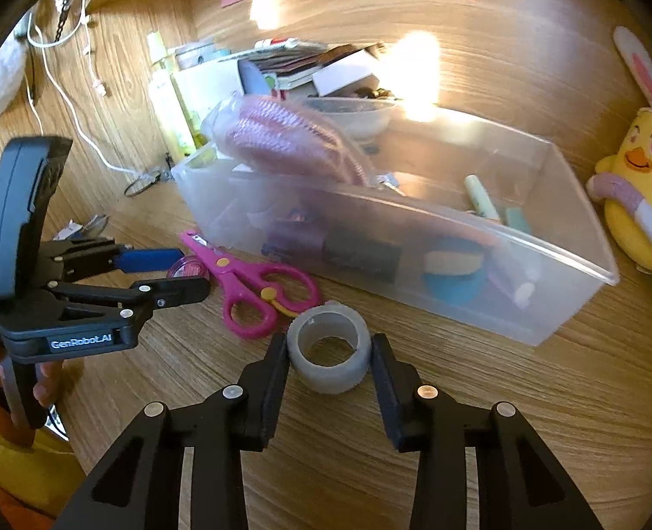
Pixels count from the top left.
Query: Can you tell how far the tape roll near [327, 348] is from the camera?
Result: about 13.9 centimetres
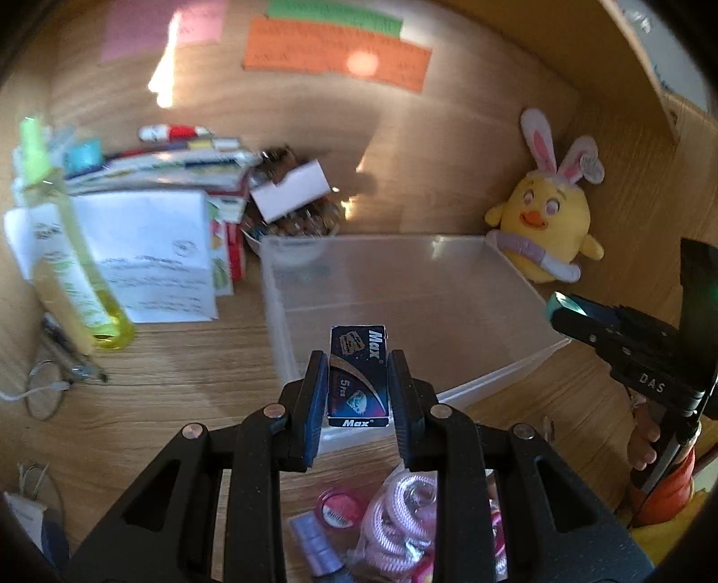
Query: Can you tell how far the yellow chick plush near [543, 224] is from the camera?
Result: about 32.5 centimetres
